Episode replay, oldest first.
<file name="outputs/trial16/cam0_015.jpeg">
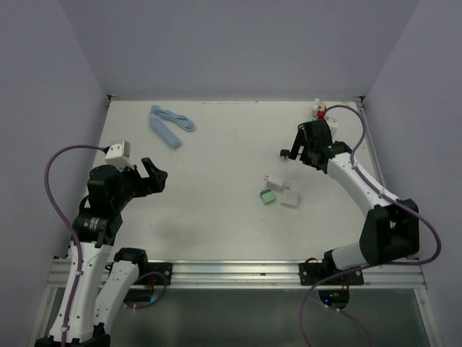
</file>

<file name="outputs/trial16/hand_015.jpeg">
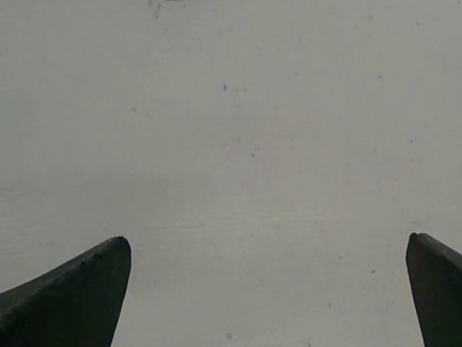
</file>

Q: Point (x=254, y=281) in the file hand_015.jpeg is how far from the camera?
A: 14.7 inches.
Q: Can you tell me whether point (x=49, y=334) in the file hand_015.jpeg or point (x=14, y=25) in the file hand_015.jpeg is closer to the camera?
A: Point (x=49, y=334) in the file hand_015.jpeg.
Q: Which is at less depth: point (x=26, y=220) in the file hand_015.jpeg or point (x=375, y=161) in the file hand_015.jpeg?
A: Point (x=26, y=220) in the file hand_015.jpeg.
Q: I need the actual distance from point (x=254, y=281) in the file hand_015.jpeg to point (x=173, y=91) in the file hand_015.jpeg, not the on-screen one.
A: 6.6 inches.
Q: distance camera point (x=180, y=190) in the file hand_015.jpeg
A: 14.8 inches.
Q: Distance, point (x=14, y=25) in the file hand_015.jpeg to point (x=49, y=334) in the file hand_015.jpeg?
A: 13.2 inches.
